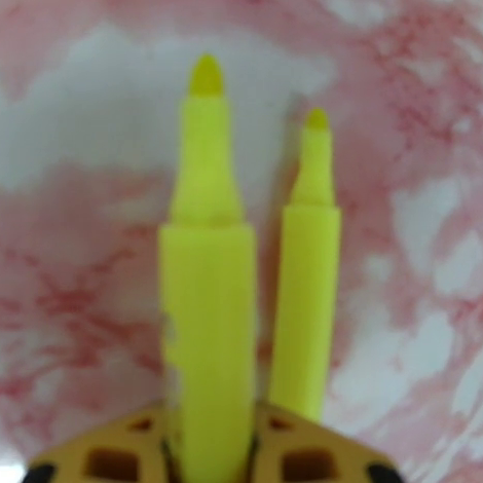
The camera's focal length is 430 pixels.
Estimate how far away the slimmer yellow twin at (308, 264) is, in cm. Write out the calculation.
Physical size ≈ 1.5 cm
Opposite edges: (280, 262), (338, 267)
Size in pixels = √((338 − 280)² + (267 − 262)²) = 58 px
Distance = focal length × physical size ÷ size in pixels = 430 × 1.5 ÷ 58 = 11.1 cm
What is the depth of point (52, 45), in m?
0.092
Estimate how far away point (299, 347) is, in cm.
10.3
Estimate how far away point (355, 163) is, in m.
0.120
